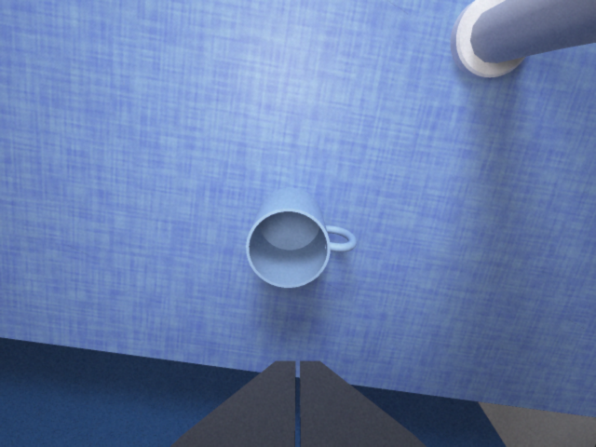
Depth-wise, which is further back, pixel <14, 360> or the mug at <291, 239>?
pixel <14, 360>
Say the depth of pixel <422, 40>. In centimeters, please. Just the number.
43.6
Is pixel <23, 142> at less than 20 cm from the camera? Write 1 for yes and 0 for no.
0
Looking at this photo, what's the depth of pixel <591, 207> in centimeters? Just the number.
49.6
